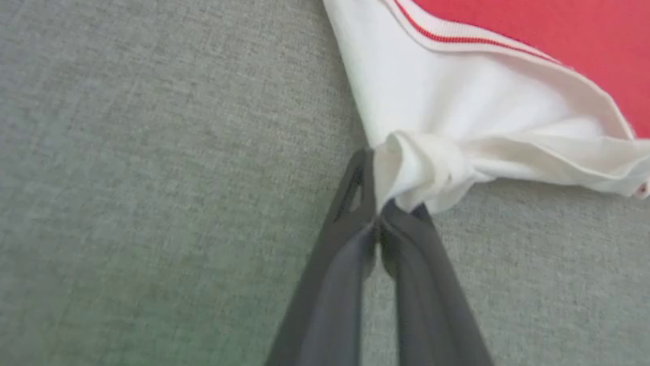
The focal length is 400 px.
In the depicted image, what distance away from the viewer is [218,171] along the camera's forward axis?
0.11 m

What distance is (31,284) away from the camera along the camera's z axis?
0.318 feet

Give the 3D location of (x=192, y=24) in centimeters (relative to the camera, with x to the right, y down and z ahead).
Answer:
(-4.2, -5.0, 12.1)

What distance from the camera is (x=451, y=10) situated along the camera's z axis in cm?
15.2

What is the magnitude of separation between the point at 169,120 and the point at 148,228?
0.03 m

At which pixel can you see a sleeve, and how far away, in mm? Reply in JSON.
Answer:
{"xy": [428, 91], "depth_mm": 134}

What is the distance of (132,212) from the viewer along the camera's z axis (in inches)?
4.13

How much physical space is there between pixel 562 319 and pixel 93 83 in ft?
0.54

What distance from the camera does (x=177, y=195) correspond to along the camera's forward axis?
0.356 feet

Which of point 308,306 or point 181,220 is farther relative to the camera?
point 181,220

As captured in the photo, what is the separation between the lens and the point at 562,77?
0.14 metres

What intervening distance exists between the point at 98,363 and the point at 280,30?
10.4 centimetres

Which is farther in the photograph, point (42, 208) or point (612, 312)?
point (612, 312)

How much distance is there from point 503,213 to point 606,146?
4.9cm

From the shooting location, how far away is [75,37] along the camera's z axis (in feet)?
0.36

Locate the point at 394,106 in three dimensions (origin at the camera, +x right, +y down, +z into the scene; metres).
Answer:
(0.023, -0.026, 0.127)

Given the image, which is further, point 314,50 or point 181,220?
point 314,50

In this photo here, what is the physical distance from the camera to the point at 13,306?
9.5cm
